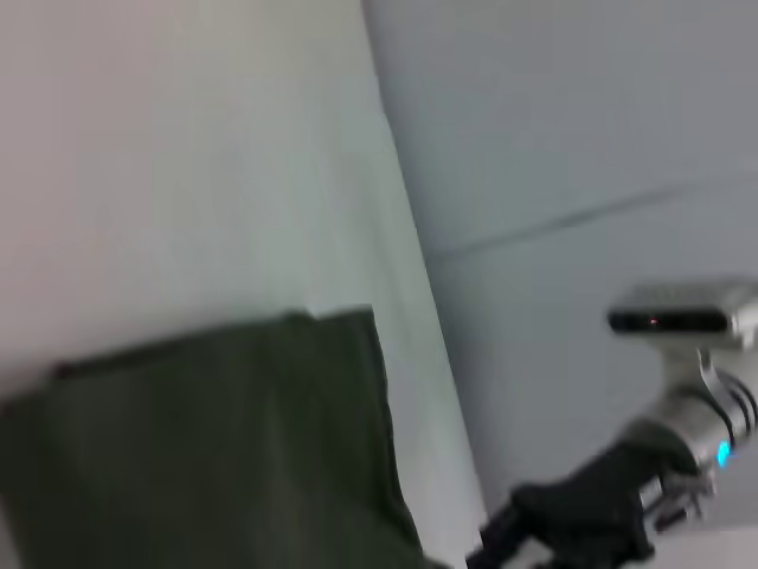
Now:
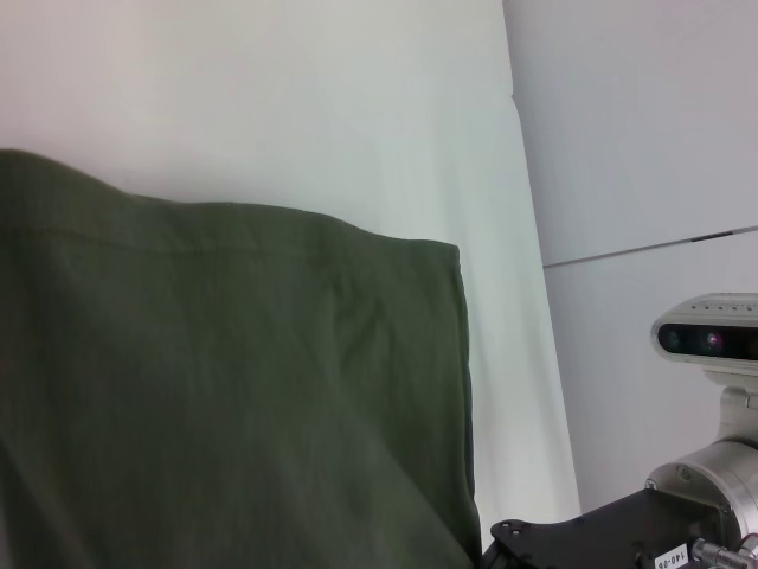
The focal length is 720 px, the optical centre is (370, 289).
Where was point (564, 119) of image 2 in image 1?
[434, 133]
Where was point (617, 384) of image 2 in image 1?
[506, 377]
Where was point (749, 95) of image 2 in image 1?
[595, 100]
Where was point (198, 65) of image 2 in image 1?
[33, 140]
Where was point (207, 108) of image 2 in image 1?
[46, 179]
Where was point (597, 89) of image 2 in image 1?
[461, 103]
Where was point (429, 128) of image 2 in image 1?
[293, 160]
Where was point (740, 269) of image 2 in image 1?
[602, 261]
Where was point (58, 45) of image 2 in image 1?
out of view
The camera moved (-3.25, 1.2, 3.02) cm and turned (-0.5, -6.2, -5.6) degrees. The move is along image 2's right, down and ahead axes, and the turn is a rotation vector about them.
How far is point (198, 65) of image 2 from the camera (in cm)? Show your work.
Same point in image 1: (33, 140)
Lens distortion: small
Corrected for the turn = (33, 140) rotated by (0.5, 6.2, 5.6) degrees = (139, 113)
Disparity in x = 139 - 198 = -59 px
Pixels from centre = 139 - 370 = -231 px
Depth = (focal length × move right - pixels from centre × move ahead) / disparity = (720 × (-3.25) - (-231) × 3.02) / (-59) = (-2340 - (-697.62)) / (-59) = -1642.38 / (-59) = 27.8 cm
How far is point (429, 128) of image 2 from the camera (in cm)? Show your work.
Same point in image 1: (293, 160)
Lens distortion: small
Corrected for the turn = (293, 160) rotated by (0.5, 6.2, 5.6) degrees = (384, 151)
Disparity in x = 384 - 429 = -45 px
Pixels from centre = 384 - 370 = 14 px
Depth = (focal length × move right - pixels from centre × move ahead) / disparity = (720 × (-3.25) - 14 × 3.02) / (-45) = (-2340 - 42.28) / (-45) = -2382.28 / (-45) = 52.9 cm
